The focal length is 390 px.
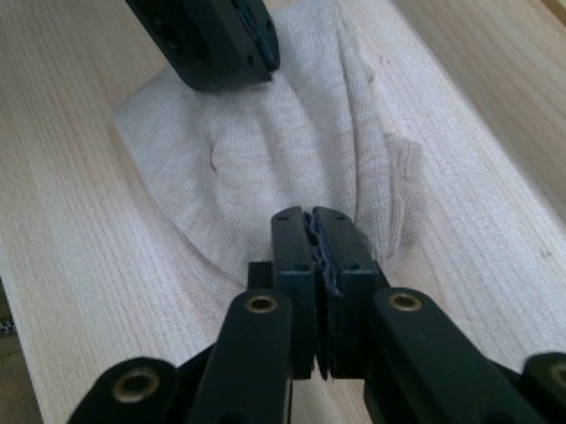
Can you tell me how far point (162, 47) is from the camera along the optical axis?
0.314 ft

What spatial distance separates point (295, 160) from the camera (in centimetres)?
9.9

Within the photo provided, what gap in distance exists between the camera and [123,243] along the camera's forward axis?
0.13m

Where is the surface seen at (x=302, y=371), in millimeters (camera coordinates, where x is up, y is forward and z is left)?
(-27, 66, -3)

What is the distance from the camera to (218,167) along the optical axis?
0.11m

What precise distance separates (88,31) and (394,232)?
5.55 inches

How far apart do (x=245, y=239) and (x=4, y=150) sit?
0.10 meters

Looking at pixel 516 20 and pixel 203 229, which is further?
pixel 516 20

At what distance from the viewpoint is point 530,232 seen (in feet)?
0.40

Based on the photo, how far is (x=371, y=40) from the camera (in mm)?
142

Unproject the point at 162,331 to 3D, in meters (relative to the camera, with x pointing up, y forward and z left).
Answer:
(-0.038, 0.122, 0.038)

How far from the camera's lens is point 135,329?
12.3 cm

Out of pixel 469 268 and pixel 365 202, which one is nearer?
pixel 365 202

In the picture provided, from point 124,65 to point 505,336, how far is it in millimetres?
160

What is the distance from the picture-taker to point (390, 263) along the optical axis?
122mm

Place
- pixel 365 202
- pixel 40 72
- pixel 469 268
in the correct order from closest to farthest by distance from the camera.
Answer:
pixel 365 202, pixel 469 268, pixel 40 72

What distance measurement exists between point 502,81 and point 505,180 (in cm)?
3.6

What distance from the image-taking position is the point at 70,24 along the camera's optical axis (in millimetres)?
155

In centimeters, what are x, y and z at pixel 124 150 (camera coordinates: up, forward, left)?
(2.2, 13.9, 5.7)

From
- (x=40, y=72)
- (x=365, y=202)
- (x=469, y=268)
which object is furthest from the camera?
(x=40, y=72)

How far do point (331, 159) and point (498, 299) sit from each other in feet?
0.23

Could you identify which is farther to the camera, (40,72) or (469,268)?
(40,72)
